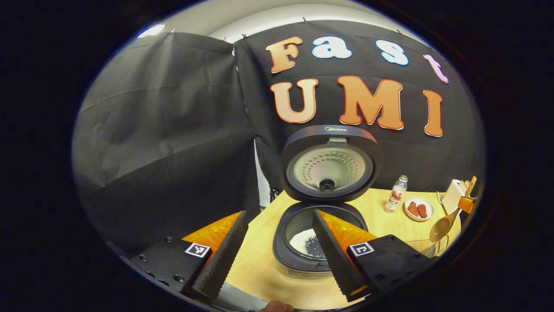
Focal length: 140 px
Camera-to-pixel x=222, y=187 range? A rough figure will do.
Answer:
It's roughly 0.87 m from the lens.
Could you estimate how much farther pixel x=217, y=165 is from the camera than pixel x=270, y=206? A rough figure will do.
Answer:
Estimated 0.18 m.
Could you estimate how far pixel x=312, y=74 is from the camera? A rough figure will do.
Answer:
It's 0.67 m away.
